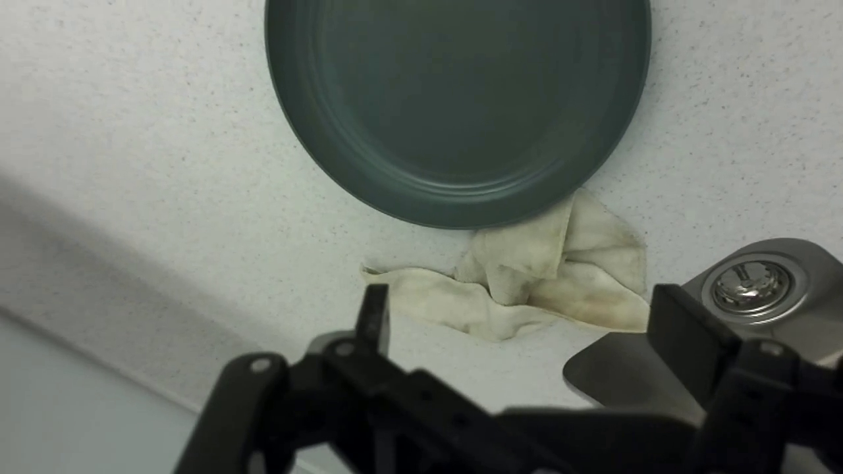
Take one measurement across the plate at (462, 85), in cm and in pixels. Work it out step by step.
Physical size ≈ 24.5 cm
Edge pixels: (284, 115), (633, 115)
Size in pixels = 633 - 284 = 349 px
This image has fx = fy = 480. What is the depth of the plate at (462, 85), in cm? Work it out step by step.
Distance = focal length · physical size / size in pixels = 480 · 24.5 / 349 = 33.7 cm
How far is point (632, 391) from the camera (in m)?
0.516
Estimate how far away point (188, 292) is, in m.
0.555
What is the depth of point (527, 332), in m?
0.471
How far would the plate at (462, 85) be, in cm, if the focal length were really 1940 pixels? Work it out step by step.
Distance = focal length · physical size / size in pixels = 1940 · 24.5 / 349 = 136.2 cm
